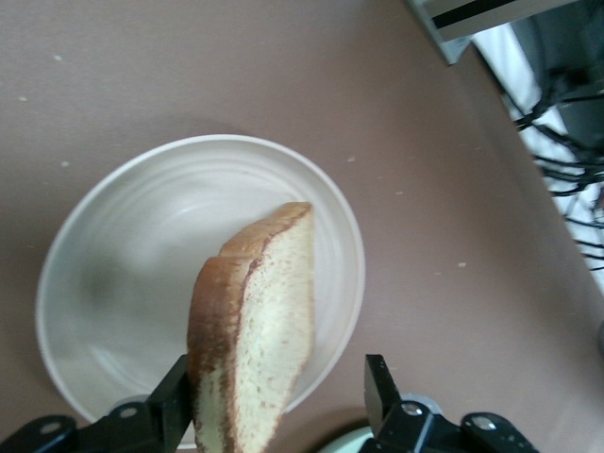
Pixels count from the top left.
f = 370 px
How much lateral travel brings the tool tip in line with the bread, in meters?
=> Left 0.012 m
In the wrist camera image, does the gripper need to move up or down to point straight at the bread?
=> Up
How far off is the bread from whoever took this picture, in meters?
=> 0.149 m
